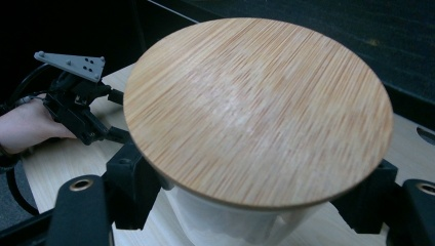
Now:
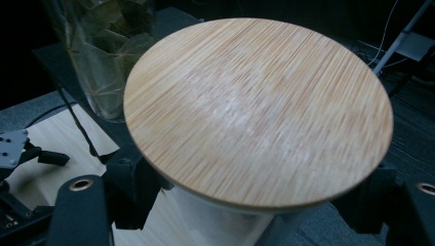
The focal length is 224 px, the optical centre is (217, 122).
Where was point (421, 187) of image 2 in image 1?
on the gripper
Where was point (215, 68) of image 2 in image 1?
moved
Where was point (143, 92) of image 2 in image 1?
moved
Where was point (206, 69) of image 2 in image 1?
moved
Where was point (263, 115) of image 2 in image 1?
moved
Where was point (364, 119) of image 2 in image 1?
moved
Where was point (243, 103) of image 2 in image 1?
moved
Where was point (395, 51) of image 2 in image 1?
out of view
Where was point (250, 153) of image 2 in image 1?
moved
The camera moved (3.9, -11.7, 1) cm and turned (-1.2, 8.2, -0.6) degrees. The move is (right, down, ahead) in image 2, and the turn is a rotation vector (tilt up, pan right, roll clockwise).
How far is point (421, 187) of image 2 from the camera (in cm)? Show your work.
In image 1: it moves with the camera, so can't triangulate
Depth by eye ≈ 6.4 cm
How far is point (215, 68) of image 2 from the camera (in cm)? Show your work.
In image 1: it moved, so can't triangulate
Depth by eye ≈ 7.0 cm
